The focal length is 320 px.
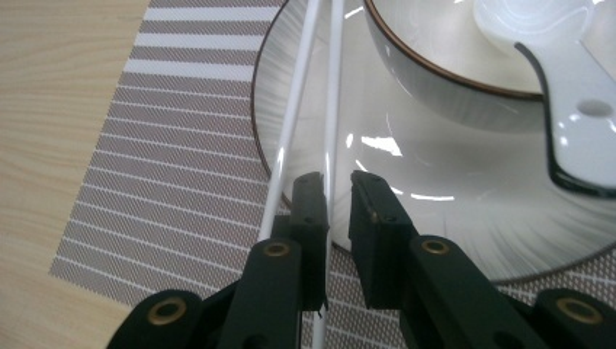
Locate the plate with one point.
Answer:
[439,230]

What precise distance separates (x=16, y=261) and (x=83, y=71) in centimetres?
14.9

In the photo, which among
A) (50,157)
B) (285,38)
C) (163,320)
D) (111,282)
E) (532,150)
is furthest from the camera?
(50,157)

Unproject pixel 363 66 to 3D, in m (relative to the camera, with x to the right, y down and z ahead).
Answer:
(0.031, -0.060, 0.176)

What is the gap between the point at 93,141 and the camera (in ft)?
0.756

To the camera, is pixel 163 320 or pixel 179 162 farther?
pixel 179 162

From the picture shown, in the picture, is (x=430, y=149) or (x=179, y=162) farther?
(x=179, y=162)

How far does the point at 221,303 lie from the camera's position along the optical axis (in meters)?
0.063

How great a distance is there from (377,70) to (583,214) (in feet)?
0.370

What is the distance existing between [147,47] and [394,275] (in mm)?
248

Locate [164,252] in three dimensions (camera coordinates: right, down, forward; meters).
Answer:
(-0.087, 0.047, 0.191)

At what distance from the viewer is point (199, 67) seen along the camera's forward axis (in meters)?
0.218

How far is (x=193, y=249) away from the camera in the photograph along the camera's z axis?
0.186 m

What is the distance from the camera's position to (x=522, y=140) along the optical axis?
0.142m

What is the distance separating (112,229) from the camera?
0.206 m

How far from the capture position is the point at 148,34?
24.1 cm

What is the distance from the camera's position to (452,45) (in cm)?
15.2

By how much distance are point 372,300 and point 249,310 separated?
36 millimetres
